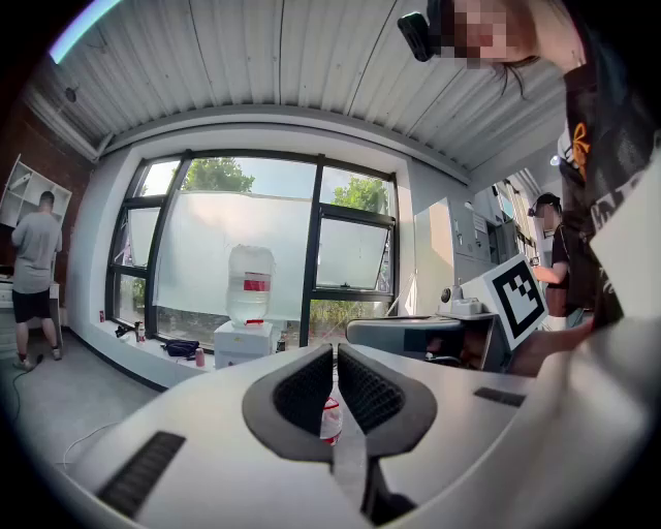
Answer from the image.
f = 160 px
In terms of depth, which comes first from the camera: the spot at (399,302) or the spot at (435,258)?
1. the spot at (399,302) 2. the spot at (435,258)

2

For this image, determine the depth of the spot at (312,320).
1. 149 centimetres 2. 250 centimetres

1

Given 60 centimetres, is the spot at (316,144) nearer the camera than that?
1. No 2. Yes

1

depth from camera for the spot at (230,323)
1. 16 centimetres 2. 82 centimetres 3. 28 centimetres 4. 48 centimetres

2

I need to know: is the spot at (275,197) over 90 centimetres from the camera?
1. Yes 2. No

1

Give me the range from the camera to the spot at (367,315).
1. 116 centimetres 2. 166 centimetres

2

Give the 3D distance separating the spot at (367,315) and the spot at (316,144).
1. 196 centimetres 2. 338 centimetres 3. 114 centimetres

1

